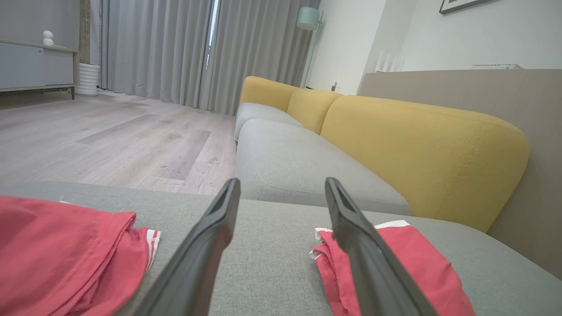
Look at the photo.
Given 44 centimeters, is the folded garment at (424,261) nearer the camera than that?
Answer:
Yep.
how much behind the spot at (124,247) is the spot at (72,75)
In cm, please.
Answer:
181.4 centimeters.
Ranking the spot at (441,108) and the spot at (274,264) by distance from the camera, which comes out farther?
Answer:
The spot at (441,108).
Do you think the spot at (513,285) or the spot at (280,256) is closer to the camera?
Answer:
The spot at (280,256).
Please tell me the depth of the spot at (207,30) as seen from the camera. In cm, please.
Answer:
300.9 centimeters.
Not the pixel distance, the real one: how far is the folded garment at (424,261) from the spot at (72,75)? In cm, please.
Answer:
302.2 centimeters.
